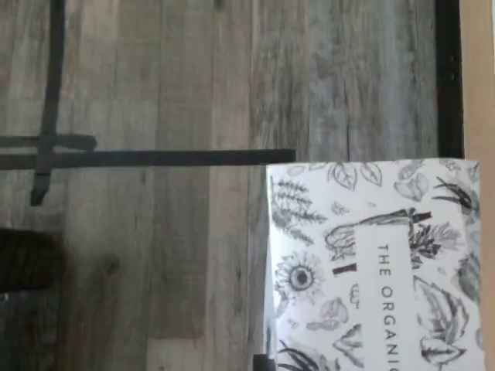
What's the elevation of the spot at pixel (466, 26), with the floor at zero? approx. 72 millimetres
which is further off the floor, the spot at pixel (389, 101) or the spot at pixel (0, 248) the spot at pixel (0, 248)
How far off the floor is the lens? approx. 545 millimetres
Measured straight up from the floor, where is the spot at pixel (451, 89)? approx. 16 millimetres
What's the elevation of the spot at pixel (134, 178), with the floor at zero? approx. 0 millimetres
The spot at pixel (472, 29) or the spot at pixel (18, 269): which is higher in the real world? the spot at pixel (18, 269)
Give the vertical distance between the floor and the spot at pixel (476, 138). approx. 72 millimetres
